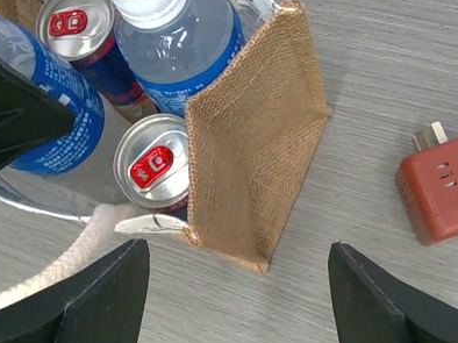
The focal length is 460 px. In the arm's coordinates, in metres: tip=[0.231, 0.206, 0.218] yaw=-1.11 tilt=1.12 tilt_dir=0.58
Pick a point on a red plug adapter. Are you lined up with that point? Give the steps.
Red plug adapter: pixel (457, 186)
Where the gripper would land if lowered straight down: (306, 284)
Gap right in the image ≈ 0.100 m
Gap up in the image ≈ 0.056 m
Image right, in the arm's axes = (cos(yaw), sin(yaw)) = (cos(-1.11), sin(-1.11)) = (0.445, -0.896)
Image up, in the arm's axes = (-sin(yaw), cos(yaw)) = (0.896, 0.445)
Move = gap right × image right + gap up × image up = 0.100 × (0.445, -0.896) + 0.056 × (0.896, 0.445) = (0.095, -0.065) m
Goal = tip + move = (0.231, 0.206) + (0.095, -0.065) = (0.326, 0.141) m
Distance to move = √(0.095² + (-0.065)²) = 0.115 m
Lined up (within 0.02 m)? 0.115 ≥ 0.02, so no
